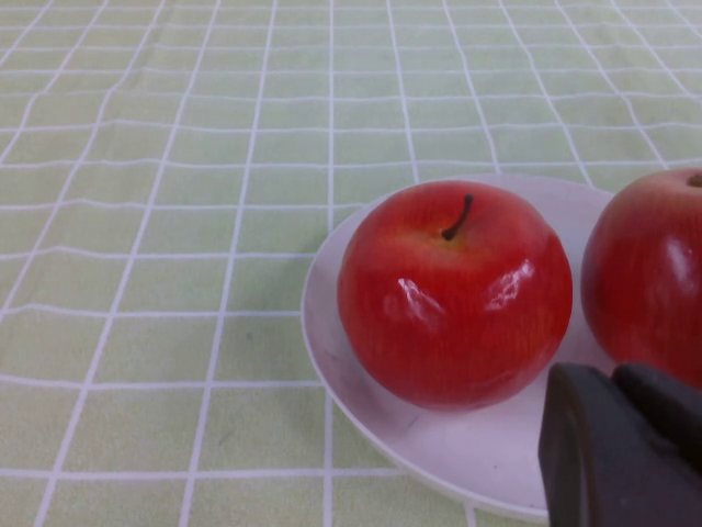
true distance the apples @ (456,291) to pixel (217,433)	109 millimeters.
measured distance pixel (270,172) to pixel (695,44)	353 millimeters.
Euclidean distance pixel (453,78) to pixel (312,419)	300 millimeters.
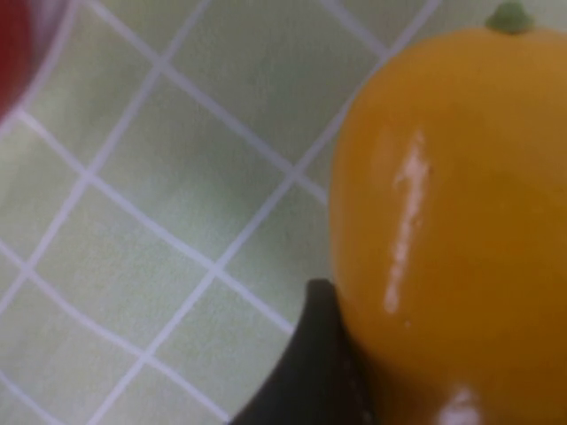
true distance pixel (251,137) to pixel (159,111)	28 millimeters.
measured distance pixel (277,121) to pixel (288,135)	5 millimeters.
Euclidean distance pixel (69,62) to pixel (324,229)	91 millimeters.
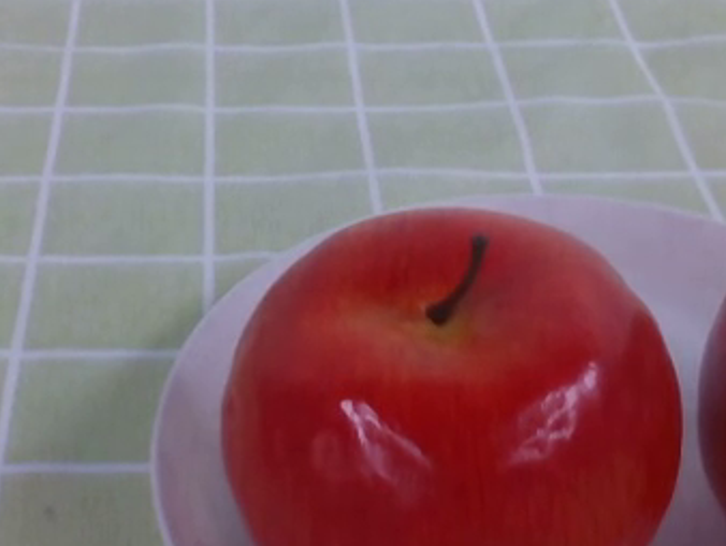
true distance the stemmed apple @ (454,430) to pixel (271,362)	35 millimeters.
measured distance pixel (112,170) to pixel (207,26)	95 millimeters.
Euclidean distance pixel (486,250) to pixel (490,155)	175 millimeters.
